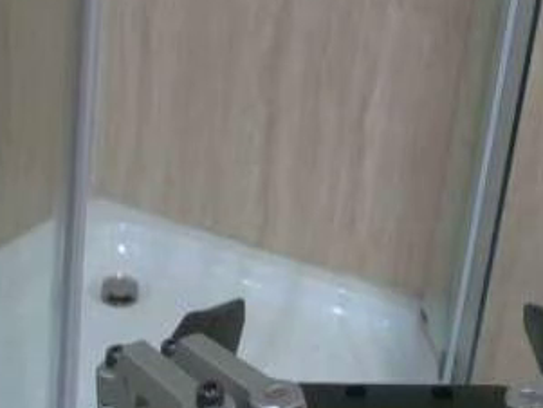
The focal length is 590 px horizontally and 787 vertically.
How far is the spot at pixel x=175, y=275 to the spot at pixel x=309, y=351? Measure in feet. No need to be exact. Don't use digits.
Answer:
one foot
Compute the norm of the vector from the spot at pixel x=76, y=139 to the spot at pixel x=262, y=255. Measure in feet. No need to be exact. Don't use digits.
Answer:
three feet
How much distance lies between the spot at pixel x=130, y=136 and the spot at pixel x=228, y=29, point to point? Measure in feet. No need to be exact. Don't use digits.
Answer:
one foot
